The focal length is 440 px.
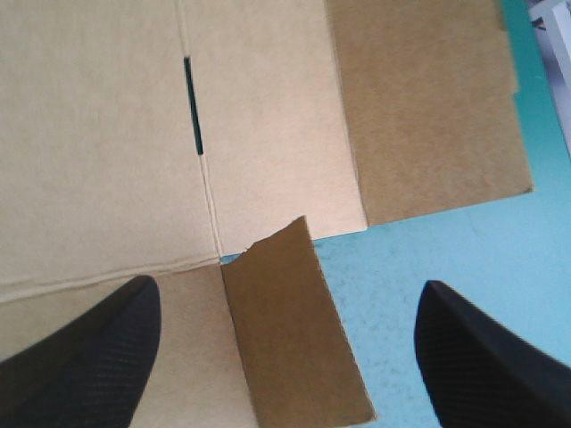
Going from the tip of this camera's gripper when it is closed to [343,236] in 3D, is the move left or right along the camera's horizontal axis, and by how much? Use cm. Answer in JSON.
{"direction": "right", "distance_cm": 3.9}

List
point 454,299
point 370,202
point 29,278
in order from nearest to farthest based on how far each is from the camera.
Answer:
1. point 454,299
2. point 29,278
3. point 370,202

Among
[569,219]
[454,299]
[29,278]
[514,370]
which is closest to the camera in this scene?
[514,370]

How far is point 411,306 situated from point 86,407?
0.875 feet

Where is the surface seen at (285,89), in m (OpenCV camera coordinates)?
(0.001, -0.070, 0.295)

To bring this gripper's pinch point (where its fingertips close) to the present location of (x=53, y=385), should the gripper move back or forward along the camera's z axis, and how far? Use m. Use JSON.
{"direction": "back", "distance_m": 0.053}

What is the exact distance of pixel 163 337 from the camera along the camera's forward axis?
0.761 feet

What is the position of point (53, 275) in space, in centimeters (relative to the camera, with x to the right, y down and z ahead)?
(-11.2, 4.0, 21.6)

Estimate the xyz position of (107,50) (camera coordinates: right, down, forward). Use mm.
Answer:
(-99, -80, 250)

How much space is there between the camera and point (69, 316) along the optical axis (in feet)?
0.707

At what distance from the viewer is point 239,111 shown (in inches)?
10.83

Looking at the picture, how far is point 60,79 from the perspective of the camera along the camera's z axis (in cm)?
23.4

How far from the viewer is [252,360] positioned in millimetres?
240

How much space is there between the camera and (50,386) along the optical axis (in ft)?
0.227

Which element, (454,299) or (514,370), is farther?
(454,299)

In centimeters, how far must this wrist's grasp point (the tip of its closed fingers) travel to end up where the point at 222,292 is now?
13.6

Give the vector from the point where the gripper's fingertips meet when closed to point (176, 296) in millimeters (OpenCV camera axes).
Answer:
(-60, 24, 116)

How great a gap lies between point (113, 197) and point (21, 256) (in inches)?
1.96

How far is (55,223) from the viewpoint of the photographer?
8.66 inches

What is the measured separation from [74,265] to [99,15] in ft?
0.455

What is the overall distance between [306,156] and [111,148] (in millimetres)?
121

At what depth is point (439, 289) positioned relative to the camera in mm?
112

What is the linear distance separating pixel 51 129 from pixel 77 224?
1.98 inches

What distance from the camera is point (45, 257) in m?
0.216

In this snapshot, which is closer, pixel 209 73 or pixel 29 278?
pixel 29 278

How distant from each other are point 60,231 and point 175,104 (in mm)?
93

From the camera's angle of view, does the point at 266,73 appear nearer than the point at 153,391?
No
